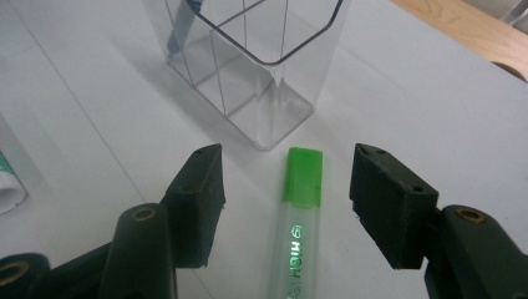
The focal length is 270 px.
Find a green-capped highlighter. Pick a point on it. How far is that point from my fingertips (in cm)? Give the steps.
Where the fingertips would meet: pixel (284, 169), depth: about 11.2 cm
Green-capped highlighter: pixel (294, 277), depth: about 14.5 cm
Ahead = object depth - fingertip depth = 14.5 - 11.2 = 3.3 cm
Right of the fingertips: about 0.8 cm
Down from the fingertips: about 6.0 cm
Distance = sqrt(ahead^2 + right^2 + down^2) = sqrt(3.3^2 + 0.8^2 + 6.0^2) = 6.9 cm
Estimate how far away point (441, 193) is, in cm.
18.3
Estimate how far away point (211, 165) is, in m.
0.088
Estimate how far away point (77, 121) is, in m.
0.207
